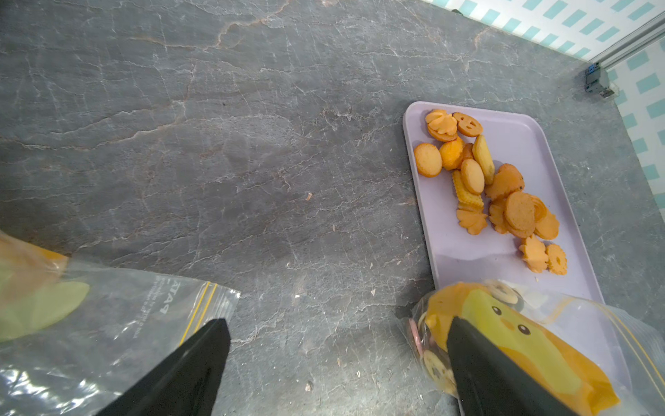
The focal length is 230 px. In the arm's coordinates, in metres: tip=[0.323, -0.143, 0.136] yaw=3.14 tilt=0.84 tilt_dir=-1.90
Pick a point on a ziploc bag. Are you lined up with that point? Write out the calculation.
Ziploc bag: at (95, 322)
Where the gripper would land if it went straight down: (289, 306)
Gap right in the picture ≈ -0.135 m
Gap up in the picture ≈ -0.005 m
Picture right, in the arm's axes = (cos(yaw), sin(yaw)) = (cos(3.14), sin(3.14)) = (-1.000, 0.002)
Picture up, in the arm's axes = (-sin(yaw), cos(yaw)) = (-0.002, -1.000)
Move = gap right · picture right + gap up · picture up = -0.135 · (-1.000, 0.002) + (-0.005) · (-0.002, -1.000) = (0.135, 0.005) m
New position = tip + move = (0.323, -0.143) + (0.135, 0.005) = (0.458, -0.138) m
Distance to move = √(0.135² + 0.005²) = 0.135 m
Lined up (within 0.02 m)? 0.135 ≥ 0.02, so no
